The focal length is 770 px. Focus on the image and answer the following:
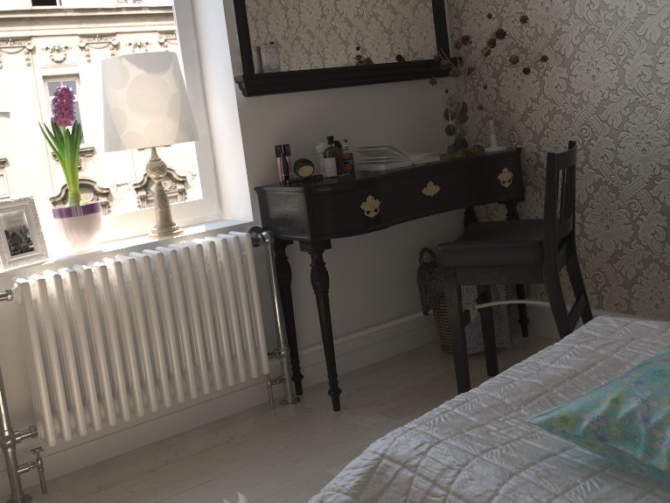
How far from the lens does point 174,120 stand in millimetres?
2652

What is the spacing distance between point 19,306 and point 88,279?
0.22 metres

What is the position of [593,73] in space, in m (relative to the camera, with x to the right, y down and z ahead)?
(0.98, -0.67, 2.87)

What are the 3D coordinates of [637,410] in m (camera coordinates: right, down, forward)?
(0.41, 0.21, 1.06)

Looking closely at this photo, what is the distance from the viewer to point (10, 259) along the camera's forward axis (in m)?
2.49

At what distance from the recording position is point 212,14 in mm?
2882

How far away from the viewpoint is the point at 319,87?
9.94 feet

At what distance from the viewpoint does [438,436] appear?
129 cm

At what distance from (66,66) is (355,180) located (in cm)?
112

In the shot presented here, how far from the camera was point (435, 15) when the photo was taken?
336 cm

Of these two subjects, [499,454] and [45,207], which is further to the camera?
[45,207]

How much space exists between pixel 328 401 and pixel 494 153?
45.8 inches

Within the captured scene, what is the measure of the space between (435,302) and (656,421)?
214 cm

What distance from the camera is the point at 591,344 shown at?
4.99ft

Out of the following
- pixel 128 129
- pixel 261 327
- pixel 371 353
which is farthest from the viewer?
pixel 371 353

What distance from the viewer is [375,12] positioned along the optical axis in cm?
318

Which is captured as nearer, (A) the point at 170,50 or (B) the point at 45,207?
(B) the point at 45,207

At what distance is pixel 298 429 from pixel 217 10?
1550 mm

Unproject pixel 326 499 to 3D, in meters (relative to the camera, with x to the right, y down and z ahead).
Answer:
(-0.01, 0.41, 1.32)

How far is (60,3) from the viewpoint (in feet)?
8.91

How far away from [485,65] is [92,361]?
200 cm

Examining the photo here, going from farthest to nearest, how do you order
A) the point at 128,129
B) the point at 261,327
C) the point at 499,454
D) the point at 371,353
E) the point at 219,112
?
the point at 371,353, the point at 219,112, the point at 261,327, the point at 128,129, the point at 499,454

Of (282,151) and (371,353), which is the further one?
(371,353)
